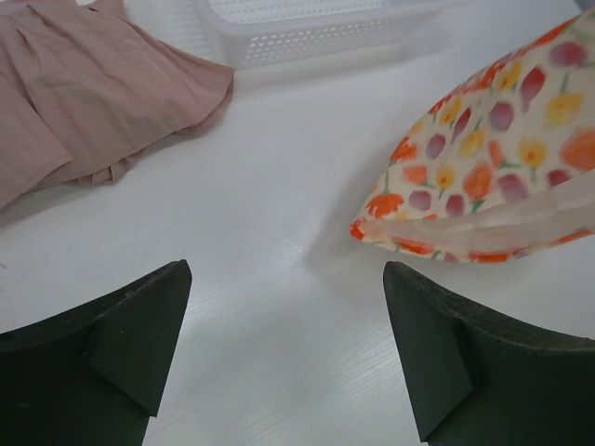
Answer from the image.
Centering the tool tip on the pink skirt seen at x=85, y=93 calls for a sideways translation of 7.2 inches left.
In the gripper's forward direction, the gap from the tips to the pink skirt seen at x=85, y=93 measures 8.3 inches.
